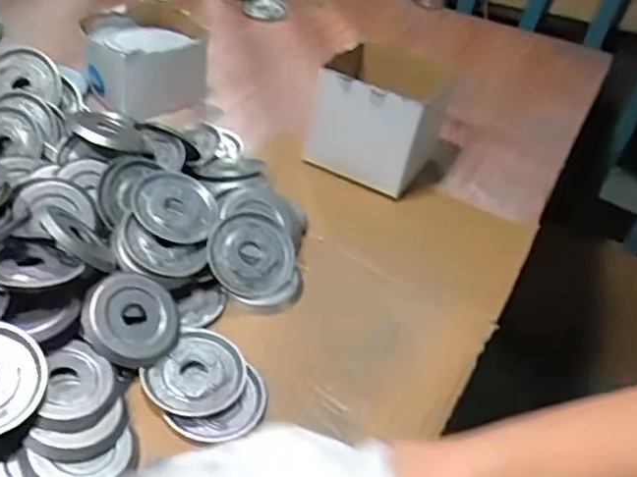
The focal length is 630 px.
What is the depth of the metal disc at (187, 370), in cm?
51.9
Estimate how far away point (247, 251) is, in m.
0.607
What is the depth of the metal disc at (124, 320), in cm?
52.8
